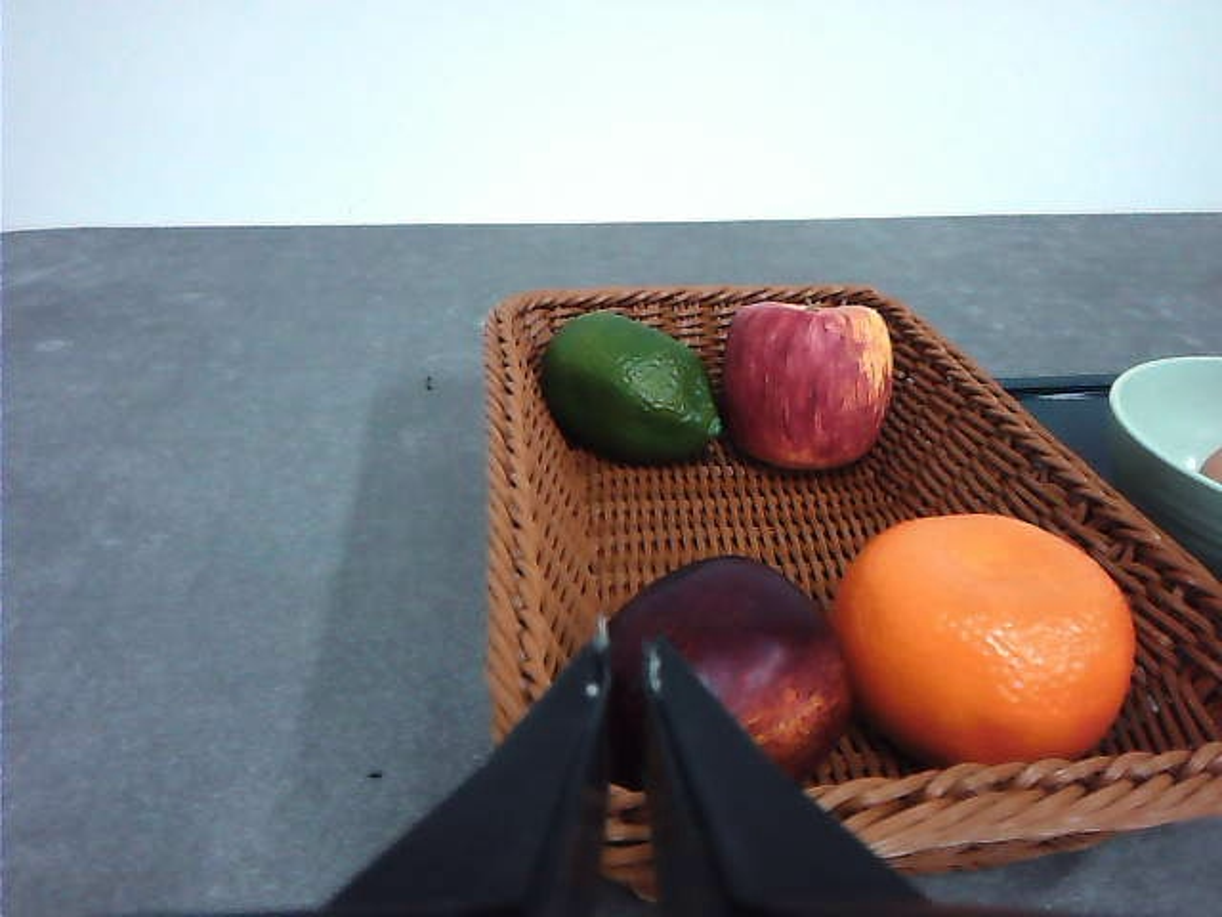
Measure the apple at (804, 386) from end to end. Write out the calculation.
Real size ≈ 6.7 cm
Edges: (725, 383), (891, 390)
Size in pixels = √((891 - 725)² + (390 - 383)²) = 166 px
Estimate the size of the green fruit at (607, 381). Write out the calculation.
Real size ≈ 8.1 cm
Edges: (546, 350), (715, 435)
Size in pixels = √((715 - 546)² + (435 - 350)²) = 189 px
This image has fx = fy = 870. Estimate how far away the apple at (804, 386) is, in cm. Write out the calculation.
Distance = focal length × real size / size in pixels = 870 × 6.7 / 166 = 35.1 cm
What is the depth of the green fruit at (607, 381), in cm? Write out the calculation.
Distance = focal length × real size / size in pixels = 870 × 8.1 / 189 = 37.3 cm
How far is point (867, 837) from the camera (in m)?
0.168
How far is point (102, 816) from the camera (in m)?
0.239
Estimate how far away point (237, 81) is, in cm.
62.6
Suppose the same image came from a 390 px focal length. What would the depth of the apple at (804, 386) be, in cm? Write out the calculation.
Distance = focal length × real size / size in pixels = 390 × 6.7 / 166 = 15.7 cm
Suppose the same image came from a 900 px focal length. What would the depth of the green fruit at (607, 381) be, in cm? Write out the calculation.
Distance = focal length × real size / size in pixels = 900 × 8.1 / 189 = 38.6 cm
